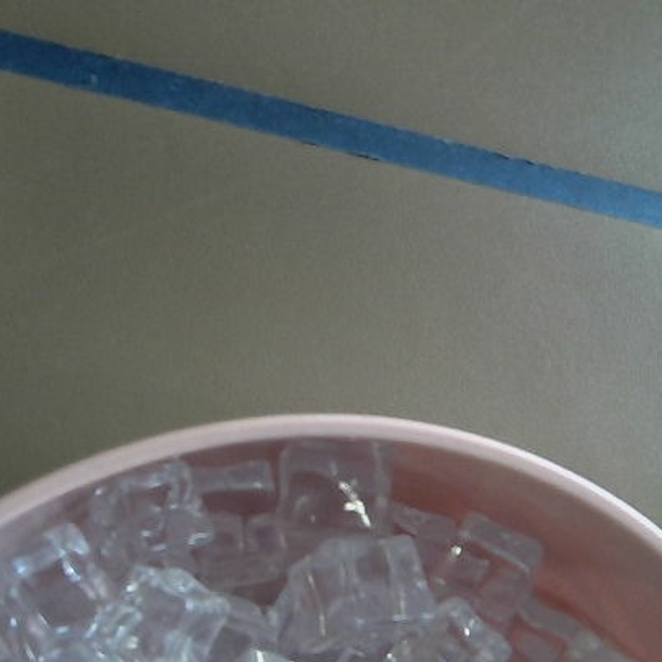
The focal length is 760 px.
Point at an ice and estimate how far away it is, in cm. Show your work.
Location: (44, 592)
Edges: (17, 549), (71, 641)
Size in the image = √((71 - 17)² + (641 - 549)²) = 107 px
Physical size ≈ 2.3 cm
Distance = focal length · physical size / size in the image = 760 · 2.3 / 107 = 16.3 cm
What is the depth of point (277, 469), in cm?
16.7
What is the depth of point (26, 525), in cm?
15.8
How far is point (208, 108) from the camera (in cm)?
20.7
